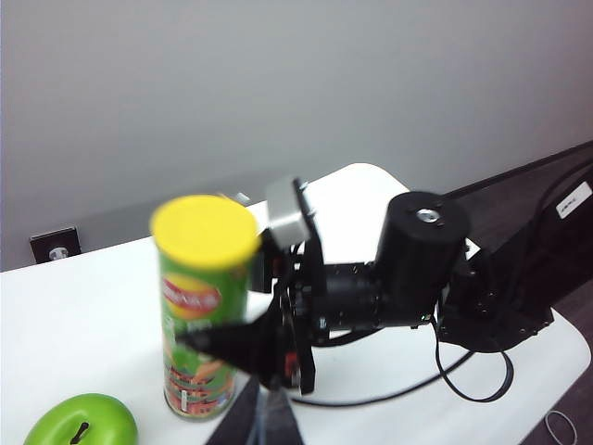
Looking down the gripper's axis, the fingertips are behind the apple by 0.140 m.
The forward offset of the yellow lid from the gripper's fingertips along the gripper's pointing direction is 0.183 m.
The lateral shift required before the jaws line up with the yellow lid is 0.062 m to the left.
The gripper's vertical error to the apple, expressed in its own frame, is 0.203 m down.
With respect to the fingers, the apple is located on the left.
